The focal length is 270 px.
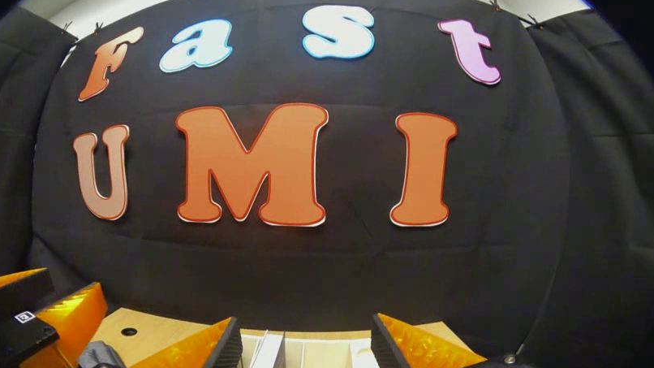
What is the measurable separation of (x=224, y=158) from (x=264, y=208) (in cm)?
16.2

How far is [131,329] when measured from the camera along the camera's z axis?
512 millimetres

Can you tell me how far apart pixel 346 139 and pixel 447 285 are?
53.6 cm

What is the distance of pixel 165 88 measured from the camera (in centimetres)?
54.8

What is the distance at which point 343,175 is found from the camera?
578 mm

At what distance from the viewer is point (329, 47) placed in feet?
1.85

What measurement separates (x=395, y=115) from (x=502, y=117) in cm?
35.2

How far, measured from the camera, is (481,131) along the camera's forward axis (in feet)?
1.96

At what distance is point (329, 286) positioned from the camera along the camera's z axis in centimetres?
63.0

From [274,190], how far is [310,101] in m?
0.24

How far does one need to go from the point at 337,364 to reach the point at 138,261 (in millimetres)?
644

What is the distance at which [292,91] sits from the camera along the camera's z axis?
563mm

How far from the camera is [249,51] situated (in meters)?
0.56

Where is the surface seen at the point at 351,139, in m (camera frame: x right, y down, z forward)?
(0.056, -0.113, 0.571)

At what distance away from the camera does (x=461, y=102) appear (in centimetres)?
58.8

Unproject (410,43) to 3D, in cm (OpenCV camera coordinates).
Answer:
(23.0, -42.7, 57.3)

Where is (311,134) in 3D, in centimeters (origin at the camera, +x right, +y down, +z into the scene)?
(-3.3, -12.4, 56.3)

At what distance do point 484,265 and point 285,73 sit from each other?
0.79 metres
